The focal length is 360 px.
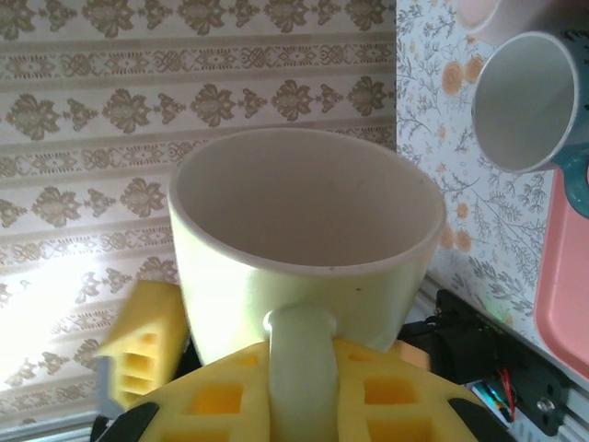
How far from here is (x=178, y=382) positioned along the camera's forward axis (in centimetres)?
6.9

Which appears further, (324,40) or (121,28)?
(324,40)

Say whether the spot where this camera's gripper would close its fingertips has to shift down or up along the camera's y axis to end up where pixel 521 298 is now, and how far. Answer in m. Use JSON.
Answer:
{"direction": "down", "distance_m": 0.046}

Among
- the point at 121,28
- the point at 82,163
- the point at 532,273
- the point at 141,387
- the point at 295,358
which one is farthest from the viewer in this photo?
the point at 82,163

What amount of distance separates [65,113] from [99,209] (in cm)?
15.6

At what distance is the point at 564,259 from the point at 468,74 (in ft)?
0.739

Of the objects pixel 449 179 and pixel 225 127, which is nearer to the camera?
pixel 449 179

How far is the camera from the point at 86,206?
591 mm

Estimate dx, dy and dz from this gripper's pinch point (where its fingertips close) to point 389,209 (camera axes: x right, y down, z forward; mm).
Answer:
(32, -40, 36)

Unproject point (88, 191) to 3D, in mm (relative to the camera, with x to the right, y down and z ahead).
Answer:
(-342, -49, 586)

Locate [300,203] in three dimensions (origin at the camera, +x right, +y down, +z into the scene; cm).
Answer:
(0.1, -0.7, 14.4)

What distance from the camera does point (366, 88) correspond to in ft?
2.095

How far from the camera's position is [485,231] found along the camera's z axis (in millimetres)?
412

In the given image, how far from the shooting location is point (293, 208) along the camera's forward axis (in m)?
0.144

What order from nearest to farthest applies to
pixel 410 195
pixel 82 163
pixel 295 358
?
1. pixel 295 358
2. pixel 410 195
3. pixel 82 163

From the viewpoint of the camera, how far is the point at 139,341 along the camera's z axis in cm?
13.2

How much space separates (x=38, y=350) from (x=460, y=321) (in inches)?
27.65

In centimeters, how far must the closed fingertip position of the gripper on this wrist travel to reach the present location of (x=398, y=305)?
2.9

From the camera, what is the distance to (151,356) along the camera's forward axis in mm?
136

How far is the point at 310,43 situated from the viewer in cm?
59.9

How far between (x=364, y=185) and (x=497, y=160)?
15.2 cm

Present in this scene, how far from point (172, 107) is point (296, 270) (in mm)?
576

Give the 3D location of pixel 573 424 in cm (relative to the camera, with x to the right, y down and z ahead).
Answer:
(25.7, 19.0, 33.1)

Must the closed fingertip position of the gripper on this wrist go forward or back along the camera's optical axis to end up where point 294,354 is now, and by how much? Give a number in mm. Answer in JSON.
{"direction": "back", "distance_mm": 24}

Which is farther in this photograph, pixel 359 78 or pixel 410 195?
pixel 359 78

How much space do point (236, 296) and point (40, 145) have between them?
0.623 m

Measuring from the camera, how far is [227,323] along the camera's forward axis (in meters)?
0.090
